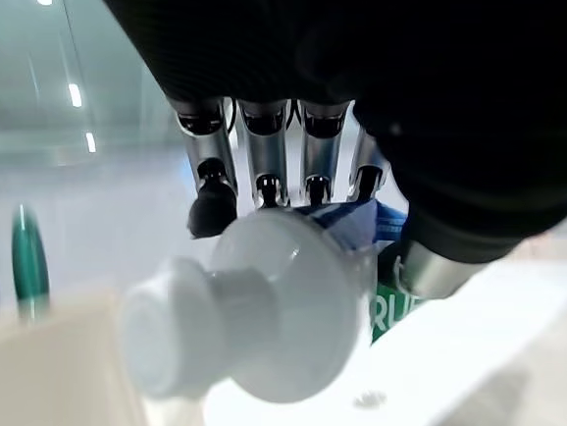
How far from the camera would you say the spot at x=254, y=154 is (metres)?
0.149 m

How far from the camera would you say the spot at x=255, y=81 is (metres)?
0.081 m

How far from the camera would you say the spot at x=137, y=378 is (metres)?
0.063 m

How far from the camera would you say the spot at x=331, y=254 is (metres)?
0.080 m

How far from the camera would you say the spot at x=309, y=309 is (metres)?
0.077 m

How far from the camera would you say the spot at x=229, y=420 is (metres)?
0.229 m

